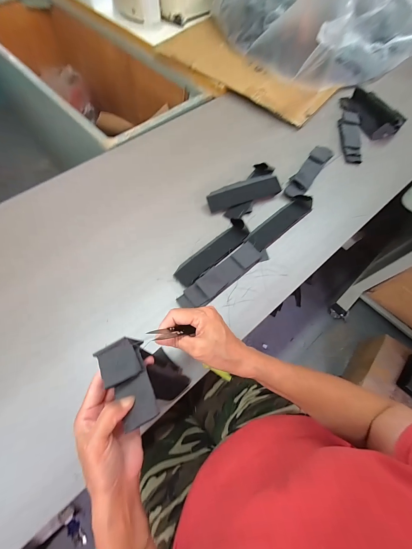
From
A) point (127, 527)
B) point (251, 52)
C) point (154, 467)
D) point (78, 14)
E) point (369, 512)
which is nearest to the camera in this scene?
point (369, 512)

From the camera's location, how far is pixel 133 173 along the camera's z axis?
23.00 inches

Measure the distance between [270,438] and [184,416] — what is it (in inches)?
9.39

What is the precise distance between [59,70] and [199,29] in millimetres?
884

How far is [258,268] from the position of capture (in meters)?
0.484

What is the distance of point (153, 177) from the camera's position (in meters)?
0.603

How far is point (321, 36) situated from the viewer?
551 mm

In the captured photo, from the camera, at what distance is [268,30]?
2.270ft

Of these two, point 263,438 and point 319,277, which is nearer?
point 263,438

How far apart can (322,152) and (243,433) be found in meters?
0.680

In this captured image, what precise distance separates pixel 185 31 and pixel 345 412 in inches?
48.36

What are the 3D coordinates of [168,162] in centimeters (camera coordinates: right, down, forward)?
(-10.0, -30.2, 61.1)

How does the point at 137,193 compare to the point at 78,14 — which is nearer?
the point at 137,193

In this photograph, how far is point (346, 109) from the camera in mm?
699

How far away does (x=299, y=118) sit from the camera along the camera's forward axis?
0.673 metres

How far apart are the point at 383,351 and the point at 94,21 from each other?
176.8 centimetres

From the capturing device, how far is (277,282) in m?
0.472

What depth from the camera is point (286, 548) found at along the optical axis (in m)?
0.193

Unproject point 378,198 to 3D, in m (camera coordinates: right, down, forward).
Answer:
(0.435, -0.192, 0.572)

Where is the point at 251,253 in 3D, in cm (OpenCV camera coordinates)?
(9.8, -4.5, 48.6)

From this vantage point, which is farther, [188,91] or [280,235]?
[188,91]

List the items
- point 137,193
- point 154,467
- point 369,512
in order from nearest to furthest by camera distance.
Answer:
1. point 369,512
2. point 154,467
3. point 137,193

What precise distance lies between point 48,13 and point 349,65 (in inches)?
56.69
